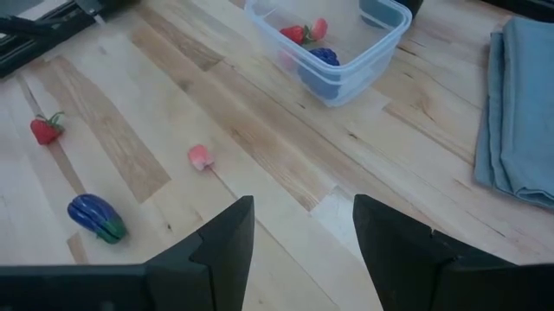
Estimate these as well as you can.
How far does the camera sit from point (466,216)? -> 0.270 m
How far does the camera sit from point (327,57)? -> 0.331 m
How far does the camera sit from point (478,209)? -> 0.271 m
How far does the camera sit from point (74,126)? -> 0.406 m
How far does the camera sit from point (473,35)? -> 0.378 m
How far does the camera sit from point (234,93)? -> 0.391 m
